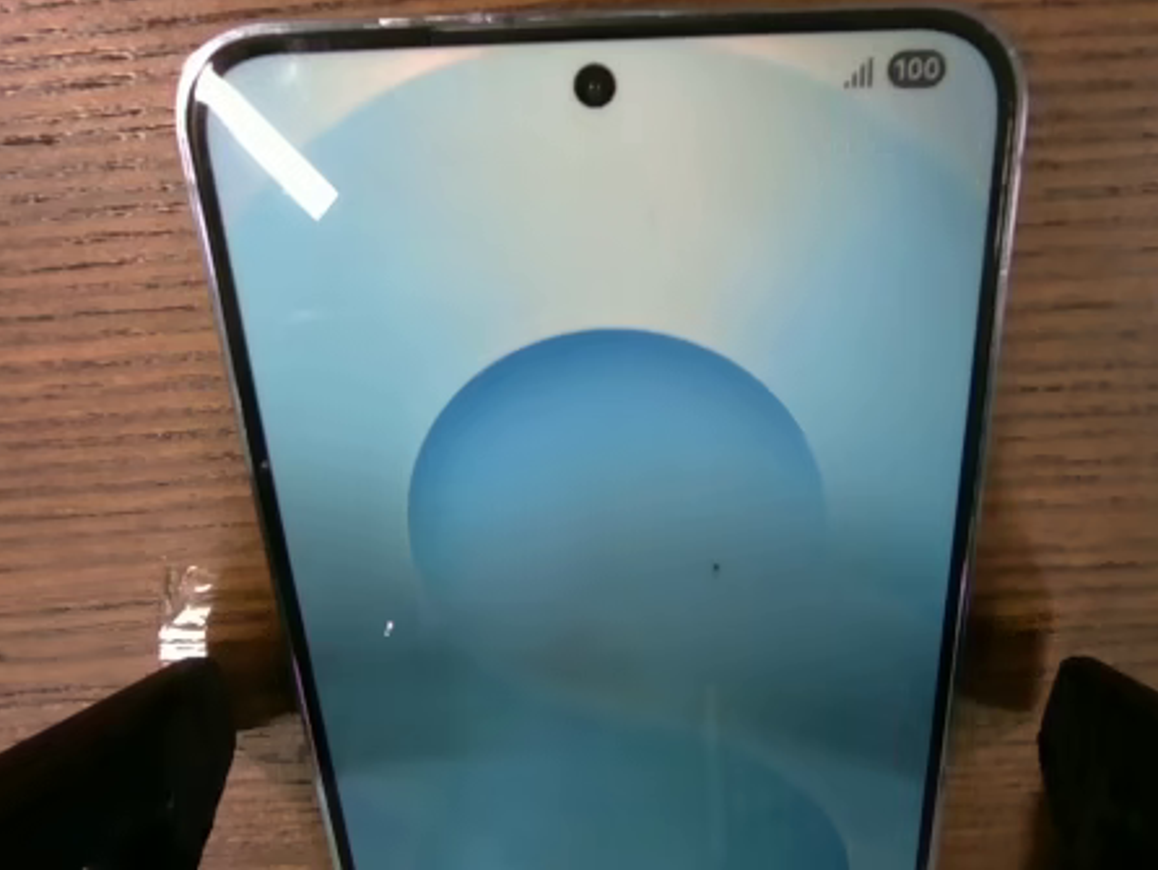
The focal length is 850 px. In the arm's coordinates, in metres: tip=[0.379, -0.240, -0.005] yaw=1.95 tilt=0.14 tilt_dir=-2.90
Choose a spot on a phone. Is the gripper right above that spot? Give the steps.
Phone: at (606, 242)
Where the gripper would land: (636, 703)
Offset right in the picture ≈ -0.003 m
Offset up in the picture ≈ 0.052 m
Picture right, in the arm's axes = (cos(yaw), sin(yaw)) = (cos(1.95), sin(1.95)) = (-0.370, 0.929)
Picture up, in the arm's axes = (-sin(yaw), cos(yaw)) = (-0.929, -0.370)
Move = offset right × picture right + offset up × picture up = -0.003 × (-0.370, 0.929) + 0.052 × (-0.929, -0.370) = (-0.047, -0.022) m
New position = tip + move = (0.379, -0.240) + (-0.047, -0.022) = (0.332, -0.262) m
Distance to move = √((-0.047)² + (-0.022)²) = 0.052 m
Lined up (within 0.02 m)? 0.052 ≥ 0.02, so no
